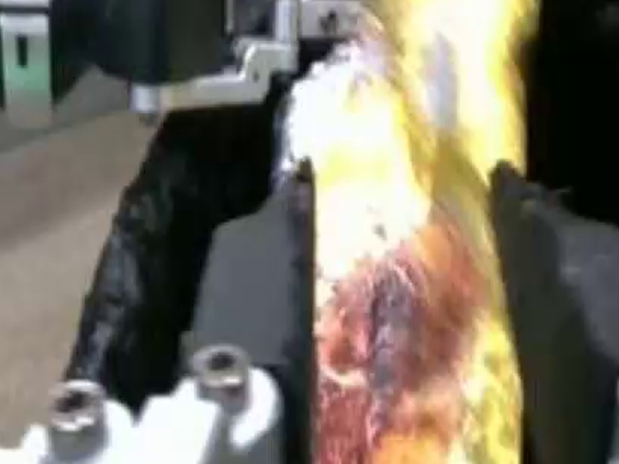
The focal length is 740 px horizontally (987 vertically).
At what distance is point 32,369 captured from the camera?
0.67 m

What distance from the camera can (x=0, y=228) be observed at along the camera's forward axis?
2.559ft

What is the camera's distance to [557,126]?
261 mm

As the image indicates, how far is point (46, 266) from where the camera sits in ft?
2.42

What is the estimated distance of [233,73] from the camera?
22.5 cm

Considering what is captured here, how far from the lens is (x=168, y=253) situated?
235 mm

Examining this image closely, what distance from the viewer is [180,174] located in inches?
9.30

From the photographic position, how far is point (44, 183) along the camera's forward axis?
81.2 cm
